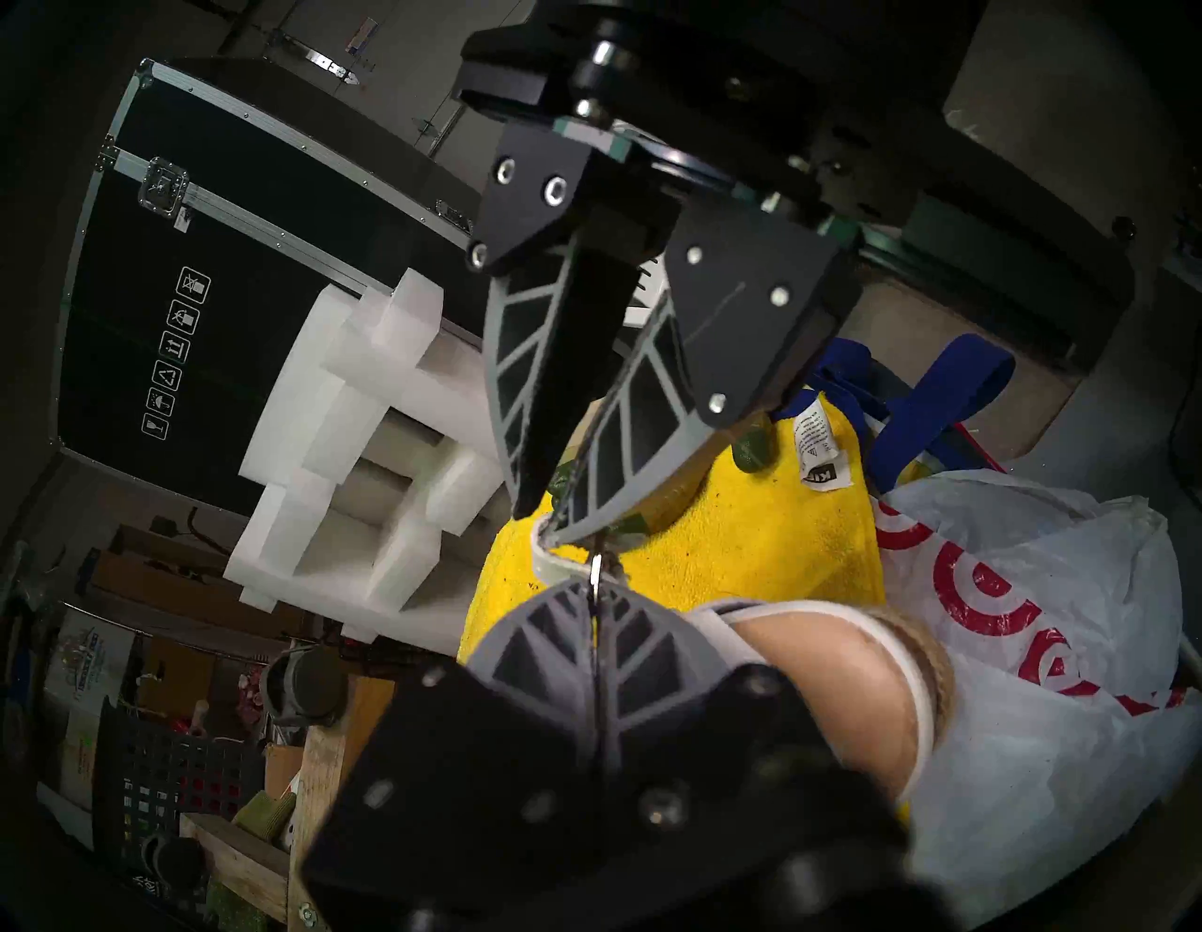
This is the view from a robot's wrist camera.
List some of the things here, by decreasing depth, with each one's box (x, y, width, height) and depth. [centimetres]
cardboard box: [264, 745, 39, 54], 51.6 cm
wooden plank: [286, 676, 109, 256], 26.1 cm
yellow towel: [458, 397, 427, 265], 21.9 cm
blue strap: [774, 334, 241, 159], 19.1 cm

